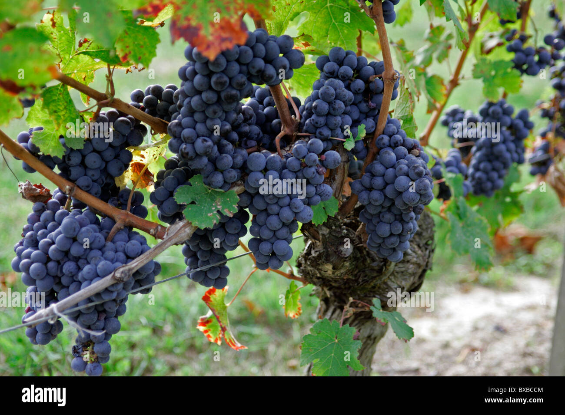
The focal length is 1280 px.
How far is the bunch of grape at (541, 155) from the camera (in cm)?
153.8
